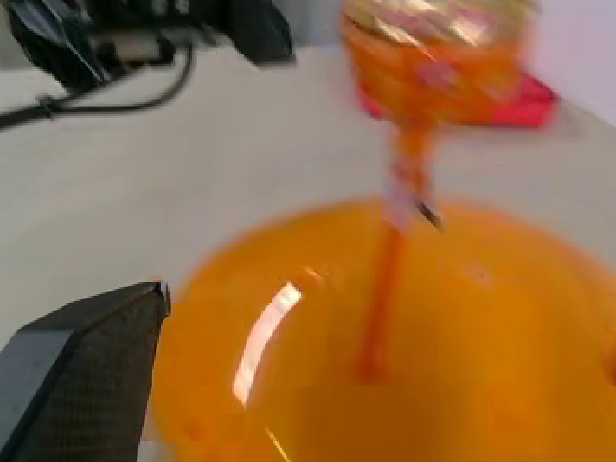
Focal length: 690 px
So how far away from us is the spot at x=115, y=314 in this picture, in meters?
The distance between the lens and the spot at x=115, y=314 is 0.086 m.

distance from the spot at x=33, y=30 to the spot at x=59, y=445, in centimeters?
In the real scene, the spot at x=33, y=30 and the spot at x=59, y=445 are separated by 23.3 cm, point to point.

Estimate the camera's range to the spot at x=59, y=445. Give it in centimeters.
The spot at x=59, y=445 appears at a camera distance of 6.8 cm.

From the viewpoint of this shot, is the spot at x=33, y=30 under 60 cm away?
yes

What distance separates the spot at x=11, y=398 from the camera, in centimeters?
The distance from the camera to the spot at x=11, y=398 is 6.8 cm.

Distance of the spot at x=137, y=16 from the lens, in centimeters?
The z-distance from the camera to the spot at x=137, y=16 is 27.7 cm.

